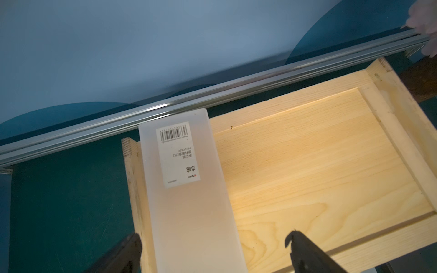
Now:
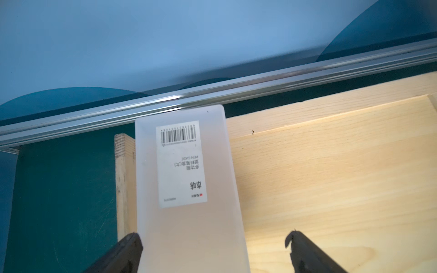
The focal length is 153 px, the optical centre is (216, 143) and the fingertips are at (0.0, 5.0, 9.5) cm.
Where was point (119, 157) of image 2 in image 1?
[127, 156]
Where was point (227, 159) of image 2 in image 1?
[212, 147]
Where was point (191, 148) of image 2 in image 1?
[184, 142]
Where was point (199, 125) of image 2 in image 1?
[189, 124]
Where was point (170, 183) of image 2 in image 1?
[171, 169]
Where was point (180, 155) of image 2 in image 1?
[177, 148]
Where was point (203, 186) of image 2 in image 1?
[196, 169]
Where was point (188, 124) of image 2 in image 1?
[181, 124]
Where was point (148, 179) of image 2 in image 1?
[154, 167]
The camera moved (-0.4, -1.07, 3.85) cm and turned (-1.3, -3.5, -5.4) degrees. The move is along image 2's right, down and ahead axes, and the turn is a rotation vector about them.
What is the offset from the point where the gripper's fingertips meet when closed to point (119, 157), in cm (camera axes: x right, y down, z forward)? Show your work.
In image 1: (127, 156)
Lens distortion: small
Without the rotation = (127, 156) rotated by (1.3, 3.5, 5.4) degrees = (139, 144)
Shift in x = 139 - 119 = 20 px
Pixels from centre = 139 - 216 = -77 px
Depth = (focal length * move right - pixels from centre * move ahead) / shift = (153 * (-0.4) - (-77) * 3.85) / 20 = (-61.2 - (-296.45)) / 20 = 235.25 / 20 = 11.8 cm
Right of the camera = (x - centre x) * depth / focal length = (119 - 216) * 11.8 / 153 = -7.5 cm
Down from the camera = (y - centre y) * depth / focal length = (157 - 143) * 11.8 / 153 = 1.1 cm
From the fingertips = (right, down, depth) - fingertips = (-7.5, 1.1, 11.8) - (0.0, 5.0, 9.5) = (-7.5, -3.9, 2.3) cm
Between the fingers? no
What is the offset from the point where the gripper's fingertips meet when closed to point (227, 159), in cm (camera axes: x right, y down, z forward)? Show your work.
In image 1: (212, 147)
Lens distortion: small, but non-square pixels can throw off triangulation
Depth by eye: about 10.8 cm
Right of the camera = (x - centre x) * depth / focal length = (227 - 216) * 10.8 / 153 = 0.8 cm
Down from the camera = (y - centre y) * depth / focal length = (159 - 143) * 10.8 / 153 = 1.1 cm
From the fingertips = (right, down, depth) - fingertips = (0.8, 1.1, 10.8) - (0.0, 5.0, 9.5) = (0.8, -3.9, 1.3) cm
Between the fingers? no
